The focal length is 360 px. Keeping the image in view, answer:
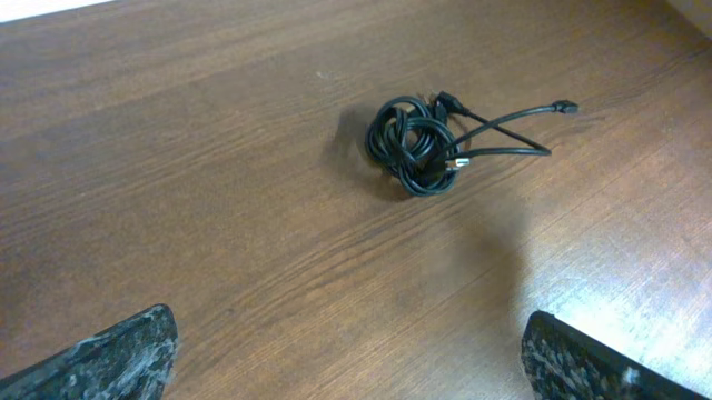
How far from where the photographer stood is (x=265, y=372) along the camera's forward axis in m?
0.295

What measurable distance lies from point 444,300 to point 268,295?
167 mm

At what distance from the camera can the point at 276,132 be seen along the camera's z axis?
39.2cm

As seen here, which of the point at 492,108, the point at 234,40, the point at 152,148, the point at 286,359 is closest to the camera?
the point at 286,359

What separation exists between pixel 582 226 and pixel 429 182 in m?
0.203

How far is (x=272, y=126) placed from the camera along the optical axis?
1.292 feet

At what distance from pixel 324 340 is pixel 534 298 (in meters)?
0.220

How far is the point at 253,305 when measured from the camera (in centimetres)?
31.5

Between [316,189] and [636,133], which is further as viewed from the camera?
[636,133]

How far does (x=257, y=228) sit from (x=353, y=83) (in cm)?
21.5

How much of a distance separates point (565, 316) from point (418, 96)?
299 millimetres

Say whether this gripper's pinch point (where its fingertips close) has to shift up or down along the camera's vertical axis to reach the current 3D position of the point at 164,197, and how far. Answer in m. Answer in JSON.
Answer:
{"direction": "up", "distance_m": 0.037}

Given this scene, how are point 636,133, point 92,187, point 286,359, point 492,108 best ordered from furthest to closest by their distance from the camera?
point 636,133 → point 492,108 → point 92,187 → point 286,359

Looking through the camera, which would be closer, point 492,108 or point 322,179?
point 322,179

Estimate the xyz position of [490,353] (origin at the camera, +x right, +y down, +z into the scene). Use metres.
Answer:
(0.126, 0.145, 0.339)

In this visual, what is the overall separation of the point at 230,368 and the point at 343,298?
0.358ft

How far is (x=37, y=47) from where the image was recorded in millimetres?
377

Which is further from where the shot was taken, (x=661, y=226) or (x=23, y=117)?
(x=661, y=226)

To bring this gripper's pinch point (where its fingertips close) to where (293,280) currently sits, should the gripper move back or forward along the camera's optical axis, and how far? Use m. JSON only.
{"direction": "forward", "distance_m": 0.235}

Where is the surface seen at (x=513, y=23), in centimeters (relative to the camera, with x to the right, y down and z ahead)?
(24.4, -27.6, 55.8)

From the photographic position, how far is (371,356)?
0.317 m

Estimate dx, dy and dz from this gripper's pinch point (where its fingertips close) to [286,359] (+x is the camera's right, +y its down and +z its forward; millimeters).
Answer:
(-58, 100, 207)

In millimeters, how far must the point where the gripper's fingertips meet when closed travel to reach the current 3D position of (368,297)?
250

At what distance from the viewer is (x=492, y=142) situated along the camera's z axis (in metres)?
0.447

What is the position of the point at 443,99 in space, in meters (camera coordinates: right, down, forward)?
(0.105, -0.123, 0.438)

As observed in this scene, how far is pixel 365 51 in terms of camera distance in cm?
46.9

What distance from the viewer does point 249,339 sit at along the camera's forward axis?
303 mm
